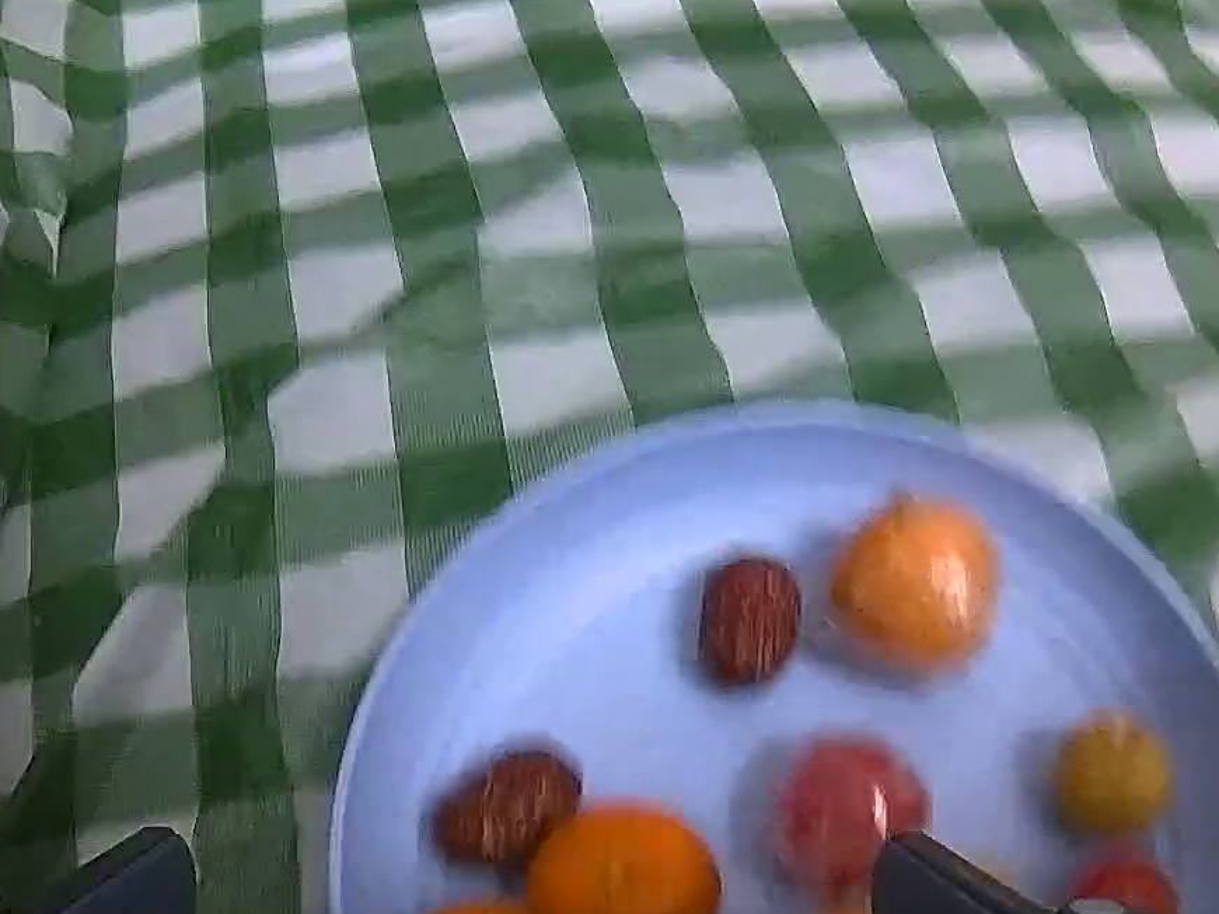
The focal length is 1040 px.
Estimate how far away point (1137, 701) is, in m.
0.209
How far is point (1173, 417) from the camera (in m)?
0.247
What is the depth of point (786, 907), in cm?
20.6
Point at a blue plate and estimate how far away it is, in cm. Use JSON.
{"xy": [552, 628], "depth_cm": 23.3}
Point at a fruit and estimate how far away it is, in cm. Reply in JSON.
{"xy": [622, 888], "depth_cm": 18.7}
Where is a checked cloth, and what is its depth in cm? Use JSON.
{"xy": [209, 115], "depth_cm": 34.1}
